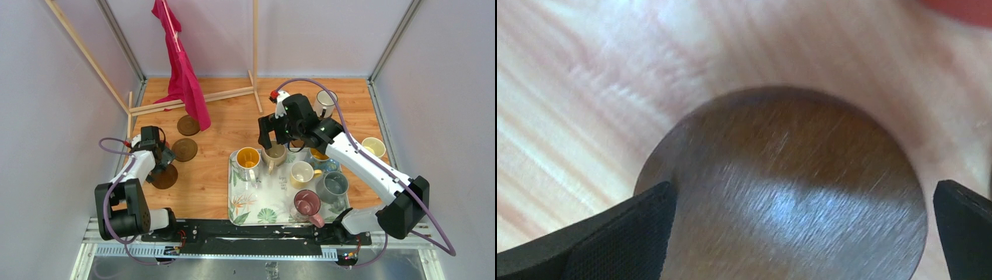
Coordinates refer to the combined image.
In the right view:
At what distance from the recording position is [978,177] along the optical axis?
15.4 cm

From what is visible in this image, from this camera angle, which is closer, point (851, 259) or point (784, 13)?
point (784, 13)

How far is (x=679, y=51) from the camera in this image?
15.1 centimetres

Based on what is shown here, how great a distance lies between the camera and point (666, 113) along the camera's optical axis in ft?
0.53

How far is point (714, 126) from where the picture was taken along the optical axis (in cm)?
15.0

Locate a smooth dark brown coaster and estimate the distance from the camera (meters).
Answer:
(789, 210), 0.157 meters

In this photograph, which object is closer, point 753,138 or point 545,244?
point 545,244

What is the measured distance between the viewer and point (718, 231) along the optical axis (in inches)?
6.46

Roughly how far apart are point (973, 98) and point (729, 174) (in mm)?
90

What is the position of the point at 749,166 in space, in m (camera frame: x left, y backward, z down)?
(-0.002, -0.154, 0.009)

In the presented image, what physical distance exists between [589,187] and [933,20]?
0.14 meters

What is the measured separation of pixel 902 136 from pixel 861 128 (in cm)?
1.8

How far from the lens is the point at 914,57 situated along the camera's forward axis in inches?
5.53

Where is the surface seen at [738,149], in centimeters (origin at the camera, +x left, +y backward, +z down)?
(0.2, -15.2, 0.3)

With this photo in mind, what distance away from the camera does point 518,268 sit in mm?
75

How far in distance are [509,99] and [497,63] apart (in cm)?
1.3

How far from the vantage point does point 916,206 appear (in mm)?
151

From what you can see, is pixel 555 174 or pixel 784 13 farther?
pixel 555 174
